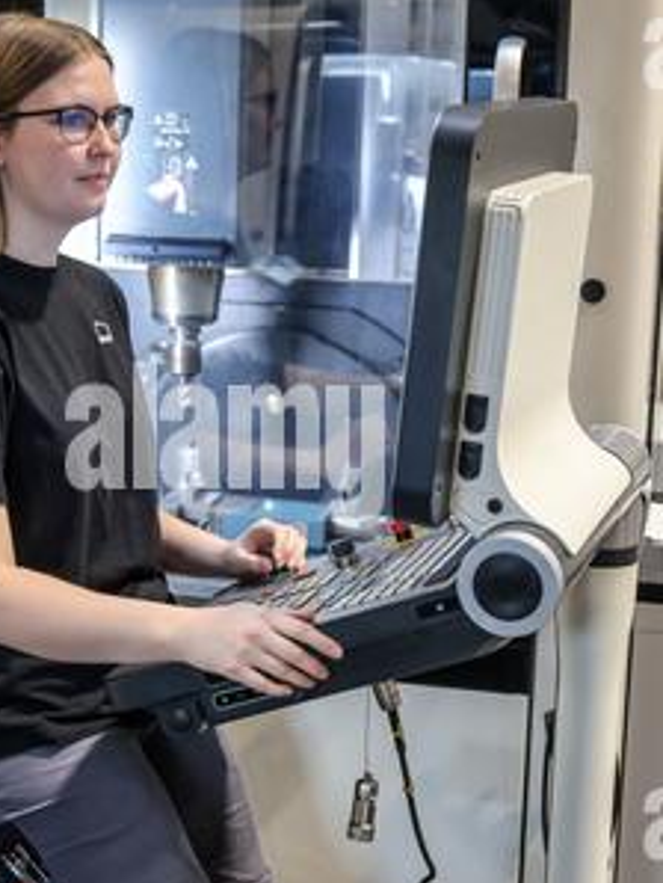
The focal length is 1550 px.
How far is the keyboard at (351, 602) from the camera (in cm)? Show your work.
Edge pixels: (108, 685), (458, 594)
Real span ≈ 31.3 cm
Span in pixels = √((458 − 108)² + (685 − 594)²) = 362 px
Distance = focal length × real span / span in pixels = 1550 × 31.3 / 362 = 134.0 cm
